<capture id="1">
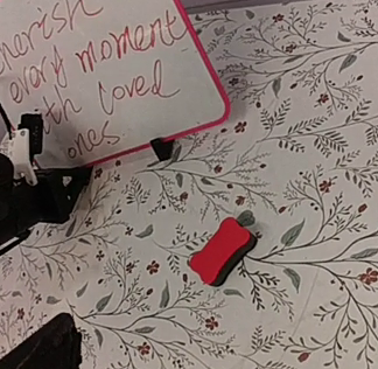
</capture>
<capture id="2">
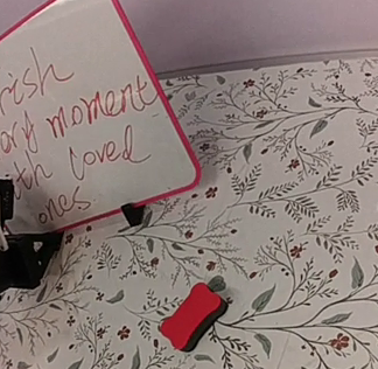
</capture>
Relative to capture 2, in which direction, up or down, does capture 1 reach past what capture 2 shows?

Down

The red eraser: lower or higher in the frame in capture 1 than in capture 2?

Higher

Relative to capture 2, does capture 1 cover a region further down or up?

Down

